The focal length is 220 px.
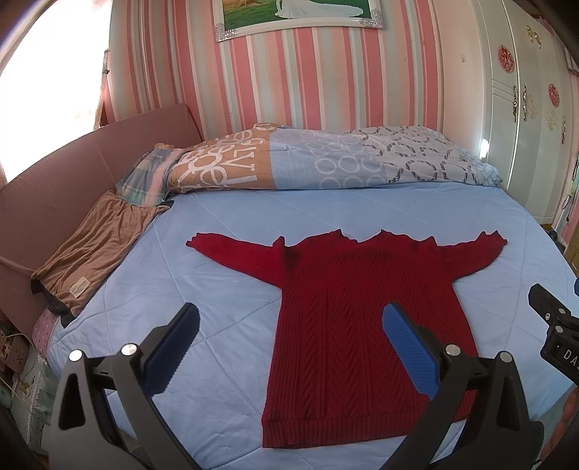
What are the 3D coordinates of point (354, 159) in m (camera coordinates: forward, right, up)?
(0.883, 0.272, 0.333)

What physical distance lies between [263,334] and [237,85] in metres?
1.817

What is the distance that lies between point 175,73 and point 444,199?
2193mm

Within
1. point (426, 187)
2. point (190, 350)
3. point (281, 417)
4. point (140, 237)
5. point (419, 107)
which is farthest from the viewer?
point (419, 107)

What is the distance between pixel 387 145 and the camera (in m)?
0.986

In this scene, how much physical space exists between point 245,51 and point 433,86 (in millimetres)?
1551

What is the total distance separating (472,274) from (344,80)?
1605mm

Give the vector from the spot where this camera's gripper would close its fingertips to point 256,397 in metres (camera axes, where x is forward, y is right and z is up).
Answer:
(0.173, -0.058, -0.236)

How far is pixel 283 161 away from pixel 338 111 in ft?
3.269

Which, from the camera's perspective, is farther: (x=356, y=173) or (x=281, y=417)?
(x=356, y=173)

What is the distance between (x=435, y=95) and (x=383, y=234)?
5.393 ft

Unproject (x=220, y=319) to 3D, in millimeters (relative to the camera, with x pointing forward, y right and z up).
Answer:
(444, -150, -177)

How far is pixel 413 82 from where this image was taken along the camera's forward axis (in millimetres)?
1259

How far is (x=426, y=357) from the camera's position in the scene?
0.214 feet

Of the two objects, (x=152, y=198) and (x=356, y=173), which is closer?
(x=356, y=173)

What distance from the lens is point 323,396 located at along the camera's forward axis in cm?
29.2

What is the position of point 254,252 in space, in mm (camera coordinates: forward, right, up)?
(615, -98, -42)

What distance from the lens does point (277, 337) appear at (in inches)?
15.35

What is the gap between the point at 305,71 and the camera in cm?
136.4

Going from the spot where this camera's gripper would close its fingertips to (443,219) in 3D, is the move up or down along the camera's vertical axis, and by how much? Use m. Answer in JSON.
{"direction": "up", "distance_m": 0.097}

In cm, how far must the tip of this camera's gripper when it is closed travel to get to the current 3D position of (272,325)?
33.1

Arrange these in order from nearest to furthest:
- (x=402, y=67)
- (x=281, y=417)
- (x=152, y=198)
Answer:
(x=281, y=417), (x=152, y=198), (x=402, y=67)

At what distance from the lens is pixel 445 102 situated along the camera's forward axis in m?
1.246

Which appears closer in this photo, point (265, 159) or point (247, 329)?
point (247, 329)

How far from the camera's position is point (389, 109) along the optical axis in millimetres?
1447

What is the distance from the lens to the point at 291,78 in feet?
4.625

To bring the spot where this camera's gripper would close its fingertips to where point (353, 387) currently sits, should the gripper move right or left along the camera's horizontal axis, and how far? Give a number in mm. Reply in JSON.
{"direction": "right", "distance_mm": 104}
